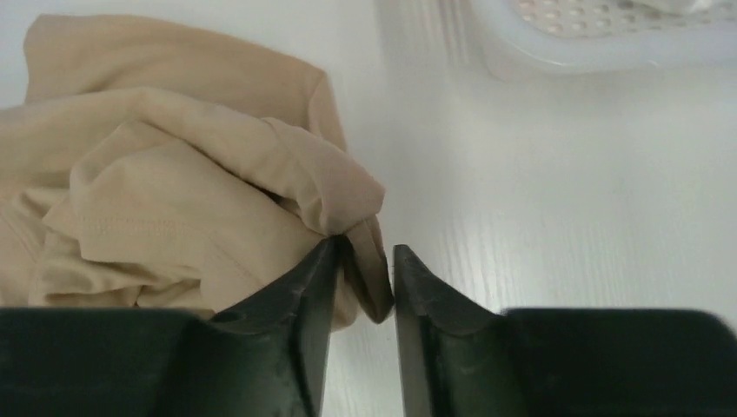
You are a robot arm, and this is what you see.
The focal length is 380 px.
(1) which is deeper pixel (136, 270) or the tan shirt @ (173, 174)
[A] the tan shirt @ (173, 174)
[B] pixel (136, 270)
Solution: [B] pixel (136, 270)
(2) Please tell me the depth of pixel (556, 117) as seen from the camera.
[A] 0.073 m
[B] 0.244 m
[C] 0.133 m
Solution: [B] 0.244 m
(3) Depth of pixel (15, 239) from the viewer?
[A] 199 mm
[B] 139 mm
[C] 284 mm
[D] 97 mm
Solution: [A] 199 mm
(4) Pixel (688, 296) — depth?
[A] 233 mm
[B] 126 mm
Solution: [A] 233 mm
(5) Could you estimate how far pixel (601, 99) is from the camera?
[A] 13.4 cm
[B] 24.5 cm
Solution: [B] 24.5 cm
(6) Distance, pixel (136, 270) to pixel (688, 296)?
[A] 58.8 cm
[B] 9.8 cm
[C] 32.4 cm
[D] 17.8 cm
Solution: [C] 32.4 cm
